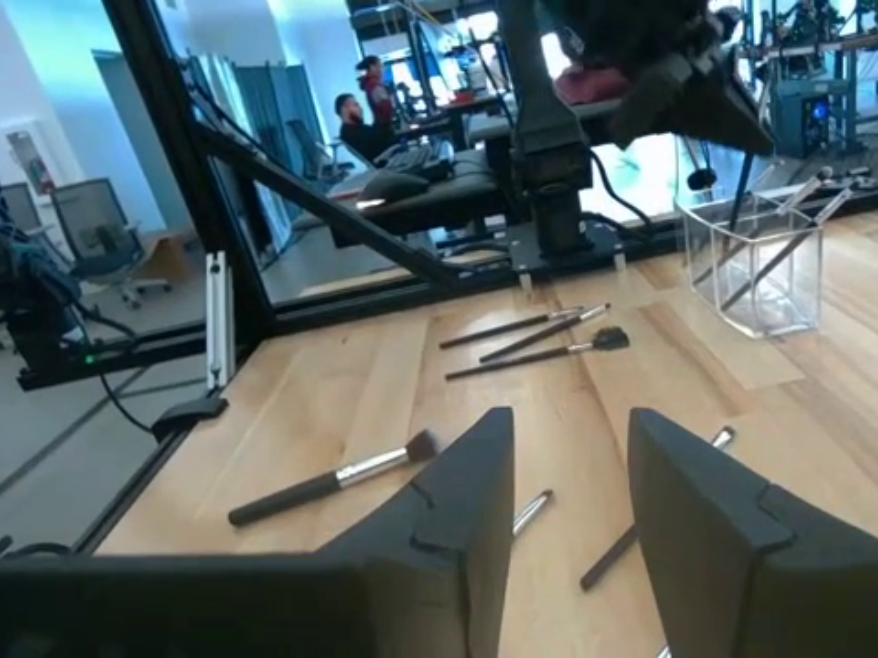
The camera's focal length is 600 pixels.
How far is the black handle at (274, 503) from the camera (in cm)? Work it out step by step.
True size ≈ 6.7 cm
Endpoints: (229, 520), (337, 480)
Size in the image = sqrt((337 - 229)^2 + (520 - 480)^2) = 115 px
Distance from the camera = focal length * true size / size in the image = 600 * 6.7 / 115 = 35.0 cm
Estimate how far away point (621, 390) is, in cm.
42.2
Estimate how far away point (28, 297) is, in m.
0.632
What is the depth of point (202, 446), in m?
0.467
